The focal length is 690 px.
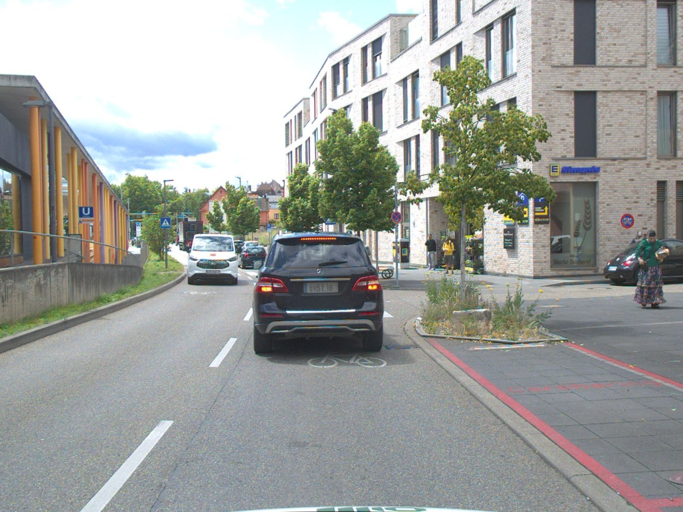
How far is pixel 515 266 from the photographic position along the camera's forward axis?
2839cm

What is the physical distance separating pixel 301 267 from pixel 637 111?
22.1m

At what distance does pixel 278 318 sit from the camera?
30.5 ft

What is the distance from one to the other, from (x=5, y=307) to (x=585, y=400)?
33.0ft

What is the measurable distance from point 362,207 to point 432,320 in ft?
48.7

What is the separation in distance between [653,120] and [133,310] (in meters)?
21.2

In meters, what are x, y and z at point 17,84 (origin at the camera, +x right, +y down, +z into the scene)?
(-10.58, -5.33, 22.37)

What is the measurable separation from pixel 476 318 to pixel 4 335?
7.52 meters

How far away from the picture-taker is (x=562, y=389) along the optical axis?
7.12 meters

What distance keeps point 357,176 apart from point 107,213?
35389mm

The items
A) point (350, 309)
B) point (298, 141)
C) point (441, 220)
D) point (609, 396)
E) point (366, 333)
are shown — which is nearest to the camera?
point (609, 396)

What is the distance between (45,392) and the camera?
7216 millimetres

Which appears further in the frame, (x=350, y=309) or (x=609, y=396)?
(x=350, y=309)

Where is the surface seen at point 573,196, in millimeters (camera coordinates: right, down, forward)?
(9113, -2221, 27168)

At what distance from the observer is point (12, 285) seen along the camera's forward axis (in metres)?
12.5

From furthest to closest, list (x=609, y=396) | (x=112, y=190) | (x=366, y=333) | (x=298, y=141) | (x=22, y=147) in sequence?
(x=298, y=141) → (x=112, y=190) → (x=22, y=147) → (x=366, y=333) → (x=609, y=396)

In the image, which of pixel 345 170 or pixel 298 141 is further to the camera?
pixel 298 141

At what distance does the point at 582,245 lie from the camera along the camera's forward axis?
27220 millimetres

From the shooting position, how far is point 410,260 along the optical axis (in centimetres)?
3743

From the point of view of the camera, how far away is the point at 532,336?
10.7 m

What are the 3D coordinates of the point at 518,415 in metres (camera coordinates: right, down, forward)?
(1.60, 1.37, 6.23)

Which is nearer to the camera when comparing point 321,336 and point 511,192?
point 321,336

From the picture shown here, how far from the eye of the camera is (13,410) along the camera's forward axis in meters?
6.39
